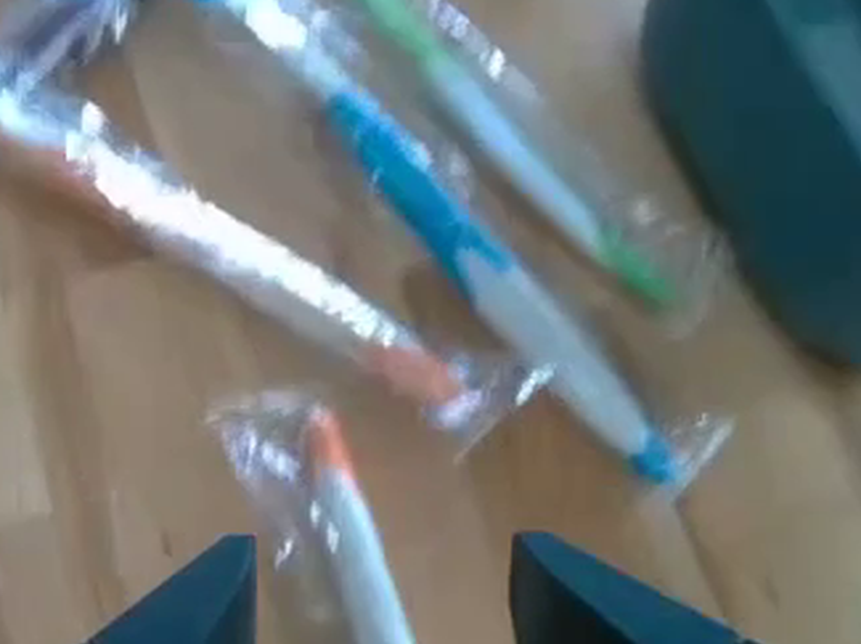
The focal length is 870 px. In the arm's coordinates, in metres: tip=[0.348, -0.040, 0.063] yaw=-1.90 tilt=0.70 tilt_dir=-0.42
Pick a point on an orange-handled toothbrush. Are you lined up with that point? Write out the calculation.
Orange-handled toothbrush: pixel (366, 589)
Where the gripper would land, going straight down: (344, 622)
Error right in the picture ~ 0.005 m
Error up in the picture ~ 0.007 m
Picture right, in the arm's axes = (cos(yaw), sin(yaw)) = (cos(-1.90), sin(-1.90)) = (-0.323, -0.946)
Picture up, in the arm's axes = (-sin(yaw), cos(yaw)) = (0.946, -0.323)
Move = error right * picture right + error up * picture up = 0.005 * (-0.323, -0.946) + 0.007 * (0.946, -0.323) = (0.005, -0.007) m
Goal = tip + move = (0.348, -0.040) + (0.005, -0.007) = (0.353, -0.047) m
Length of the move = sqrt(0.005**2 + (-0.007)**2) = 0.009 m
Lined up (within 0.02 m)? 0.009 < 0.02, so yes
